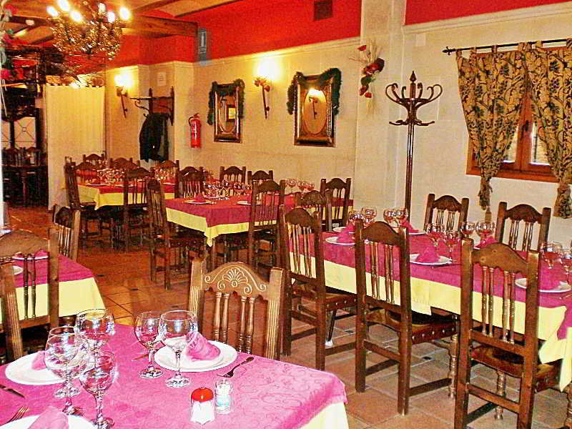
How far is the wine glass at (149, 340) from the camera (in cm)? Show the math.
Edges: (146, 312), (148, 378)
Actual size: about 19.6 cm
Size in the image = sqrt((148 - 146)^2 + (378 - 312)^2) = 66 px
Focal length: about 580 px
Depth = focal length * actual size / size in the image = 580 * 19.6 / 66 = 172.2 cm
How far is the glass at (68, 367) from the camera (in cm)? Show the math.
Edges: (73, 326), (66, 414)
Actual size: about 22.8 cm
Size in the image = sqrt((73 - 66)^2 + (414 - 326)^2) = 88 px
Depth = focal length * actual size / size in the image = 580 * 22.8 / 88 = 150.3 cm
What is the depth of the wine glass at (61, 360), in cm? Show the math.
Edges: (64, 325), (61, 398)
Actual size: about 20.3 cm
Size in the image = sqrt((64 - 61)^2 + (398 - 325)^2) = 73 px
Depth = focal length * actual size / size in the image = 580 * 20.3 / 73 = 161.3 cm
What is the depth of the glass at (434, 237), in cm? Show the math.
Edges: (436, 222), (436, 248)
Actual size: about 15.5 cm
Size in the image = 248 - 222 = 26 px
Depth = focal length * actual size / size in the image = 580 * 15.5 / 26 = 345.8 cm
